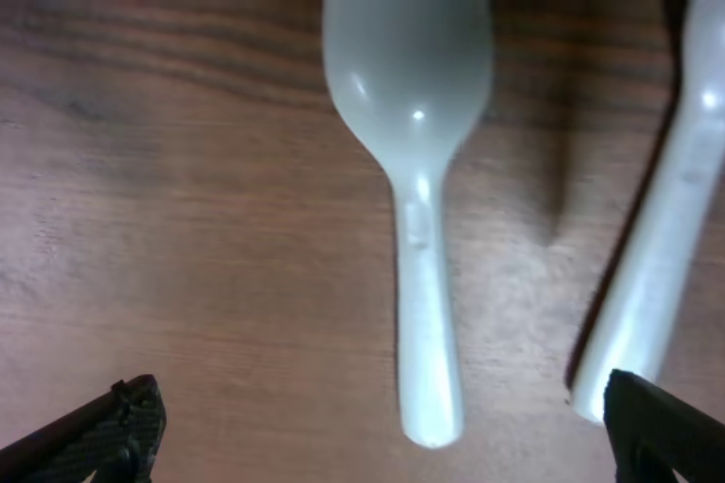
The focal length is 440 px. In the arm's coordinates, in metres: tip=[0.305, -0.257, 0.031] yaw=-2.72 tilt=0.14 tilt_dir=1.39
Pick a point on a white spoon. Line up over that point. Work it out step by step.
White spoon: at (407, 47)
Where the gripper would land: (383, 290)
Offset right in the image ≈ 0.004 m
Offset up in the image ≈ 0.067 m
Image right, in the arm's axes = (cos(yaw), sin(yaw)) = (cos(-2.72), sin(-2.72)) = (-0.912, -0.409)
Image up, in the arm's axes = (-sin(yaw), cos(yaw)) = (0.409, -0.912)
Move = offset right · image right + offset up · image up = 0.004 · (-0.912, -0.409) + 0.067 · (0.409, -0.912) = (0.024, -0.063) m
Target = tip + move = (0.305, -0.257) + (0.024, -0.063) = (0.329, -0.320) m
Length of the move = √(0.024² + (-0.063)²) = 0.067 m
Lined up already (within 0.02 m)? 0.067 ≥ 0.02, so no
